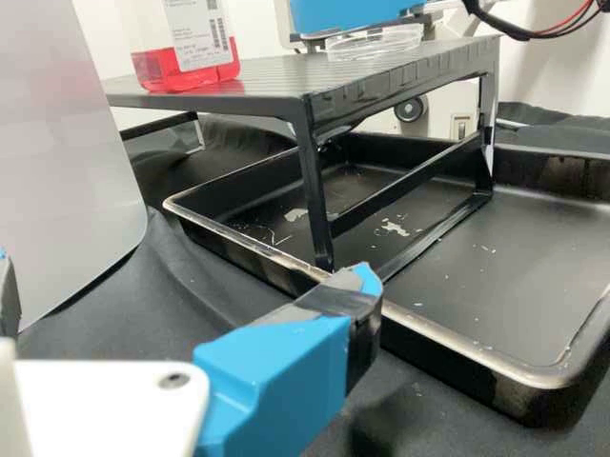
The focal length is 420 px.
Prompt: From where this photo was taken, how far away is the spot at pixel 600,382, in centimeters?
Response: It's about 20.9 centimeters away.

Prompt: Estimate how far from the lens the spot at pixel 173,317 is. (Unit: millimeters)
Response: Approximately 302 millimeters.

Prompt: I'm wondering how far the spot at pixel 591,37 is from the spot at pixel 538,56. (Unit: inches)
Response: Around 2.5 inches, point to point.

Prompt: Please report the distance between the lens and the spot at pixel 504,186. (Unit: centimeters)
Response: Close to 40.9 centimeters.

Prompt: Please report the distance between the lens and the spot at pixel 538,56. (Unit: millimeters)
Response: 606 millimeters, roughly.

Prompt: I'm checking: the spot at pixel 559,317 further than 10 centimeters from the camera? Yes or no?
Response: Yes

